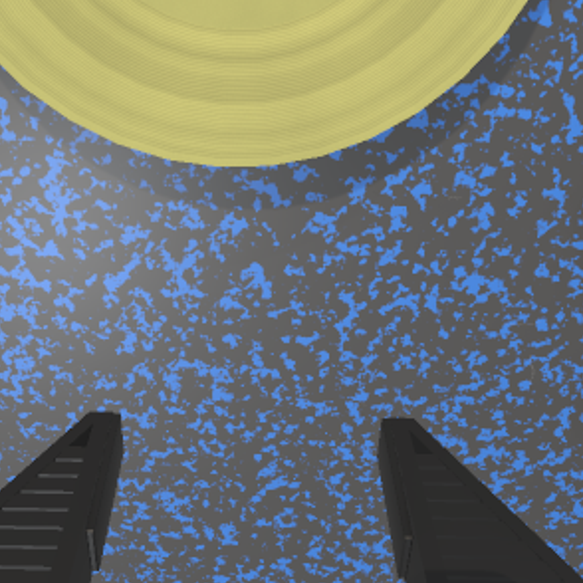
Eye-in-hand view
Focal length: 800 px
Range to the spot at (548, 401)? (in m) 0.382
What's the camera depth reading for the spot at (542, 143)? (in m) 0.314
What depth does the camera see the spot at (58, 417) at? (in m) 0.369
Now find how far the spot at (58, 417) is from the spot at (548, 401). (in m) 0.228
